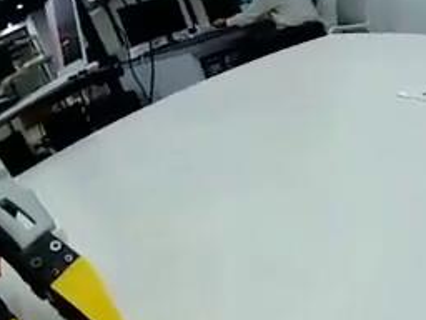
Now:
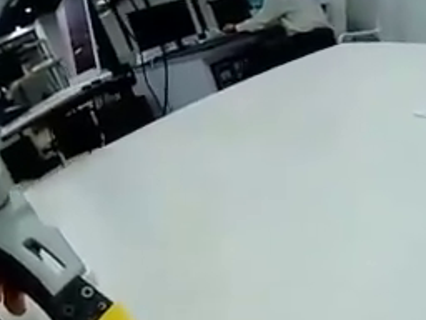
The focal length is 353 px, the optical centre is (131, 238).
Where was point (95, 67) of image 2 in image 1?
[82, 58]
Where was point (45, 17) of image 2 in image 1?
[36, 13]
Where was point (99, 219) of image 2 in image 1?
[81, 199]
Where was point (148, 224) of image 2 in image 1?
[128, 201]
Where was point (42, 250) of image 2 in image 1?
[16, 211]
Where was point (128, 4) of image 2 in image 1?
[119, 0]
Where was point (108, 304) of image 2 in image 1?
[75, 256]
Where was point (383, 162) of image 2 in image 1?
[363, 138]
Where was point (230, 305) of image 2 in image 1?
[204, 272]
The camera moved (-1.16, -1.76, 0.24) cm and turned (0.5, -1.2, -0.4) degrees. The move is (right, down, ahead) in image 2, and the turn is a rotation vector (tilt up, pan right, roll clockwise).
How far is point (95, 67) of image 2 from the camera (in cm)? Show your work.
Same point in image 1: (82, 58)
Lens distortion: too large to triangulate
Estimated depth ≈ 69.2 cm
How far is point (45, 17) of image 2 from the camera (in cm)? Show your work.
Same point in image 1: (36, 13)
Lens distortion: too large to triangulate
Estimated depth ≈ 450.0 cm
